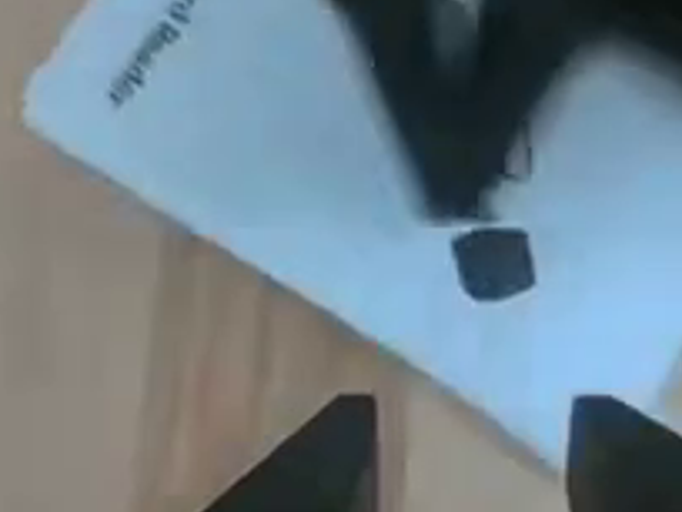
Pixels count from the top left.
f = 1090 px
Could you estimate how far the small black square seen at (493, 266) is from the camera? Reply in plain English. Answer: Roughly 7.6 in.
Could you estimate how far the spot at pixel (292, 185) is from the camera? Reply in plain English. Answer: Roughly 7.8 in.
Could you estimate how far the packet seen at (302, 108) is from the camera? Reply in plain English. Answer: Roughly 7.9 in.
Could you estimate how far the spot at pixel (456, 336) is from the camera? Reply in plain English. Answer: Roughly 7.6 in.
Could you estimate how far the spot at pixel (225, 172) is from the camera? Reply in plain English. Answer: Roughly 7.8 in.
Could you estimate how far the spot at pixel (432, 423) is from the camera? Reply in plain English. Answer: Roughly 7.6 in.
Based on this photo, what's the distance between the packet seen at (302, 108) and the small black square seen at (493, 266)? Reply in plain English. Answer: 1.8 in or so.
